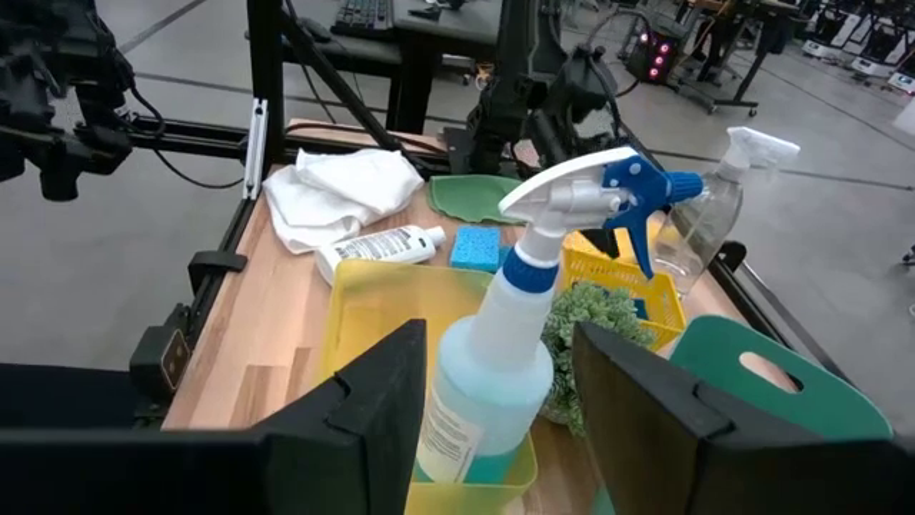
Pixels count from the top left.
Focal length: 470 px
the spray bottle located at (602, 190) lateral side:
Right.
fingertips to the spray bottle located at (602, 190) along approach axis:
15.1 centimeters.
